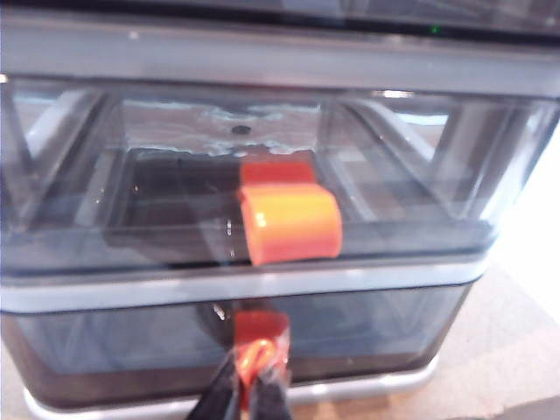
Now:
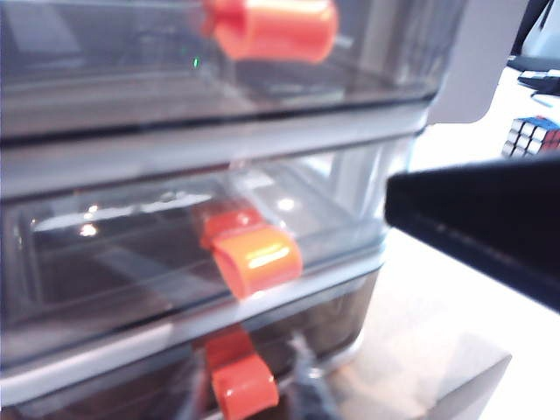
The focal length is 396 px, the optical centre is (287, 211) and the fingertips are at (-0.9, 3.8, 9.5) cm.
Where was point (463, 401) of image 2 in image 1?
[540, 416]
